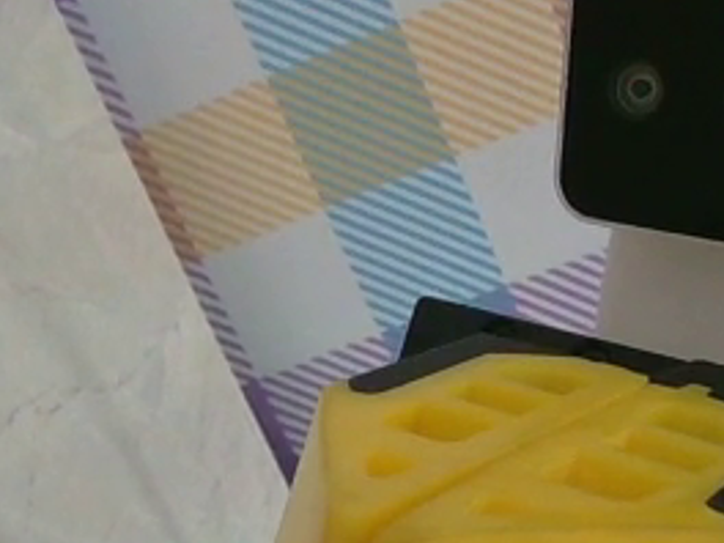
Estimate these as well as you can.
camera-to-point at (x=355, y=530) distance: 3.4 inches
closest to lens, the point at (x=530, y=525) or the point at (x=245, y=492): the point at (x=530, y=525)
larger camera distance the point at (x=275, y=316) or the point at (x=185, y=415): the point at (x=275, y=316)
